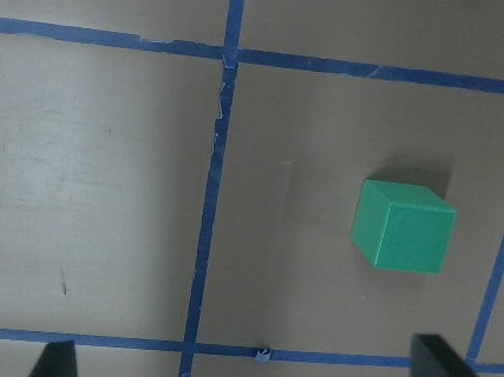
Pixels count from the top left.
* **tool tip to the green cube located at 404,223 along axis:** 21.0 cm
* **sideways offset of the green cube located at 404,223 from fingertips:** right: 12.6 cm
